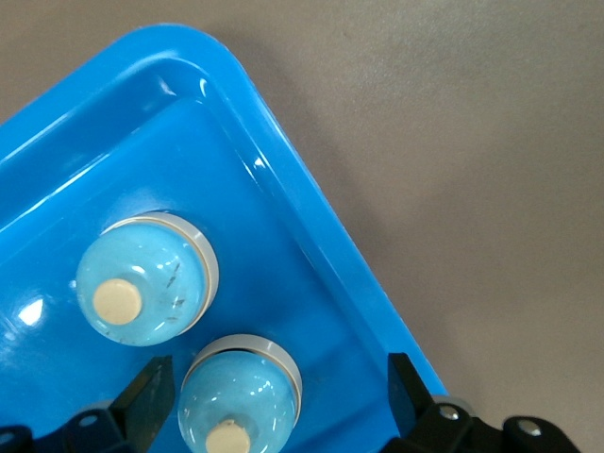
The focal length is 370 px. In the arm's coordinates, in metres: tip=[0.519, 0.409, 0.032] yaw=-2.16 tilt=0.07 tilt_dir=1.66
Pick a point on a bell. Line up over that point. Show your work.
Bell: pixel (241, 401)
Going straight down, the gripper lands at: (286, 328)
Error right in the image ≈ -0.018 m
Error up in the image ≈ -0.019 m
Image right, in the arm's axes = (cos(yaw), sin(yaw)) = (cos(-2.16), sin(-2.16)) = (-0.556, -0.831)
Image up, in the arm's axes = (-sin(yaw), cos(yaw)) = (0.831, -0.556)
Move = error right · image right + error up · image up = -0.018 · (-0.556, -0.831) + (-0.019) · (0.831, -0.556) = (-0.006, 0.026) m
Target = tip + move = (0.519, 0.409) + (-0.006, 0.026) = (0.513, 0.435) m
Length of the move = √((-0.006)² + 0.026²) = 0.027 m
Lined up already (within 0.02 m)? 0.027 ≥ 0.02, so no
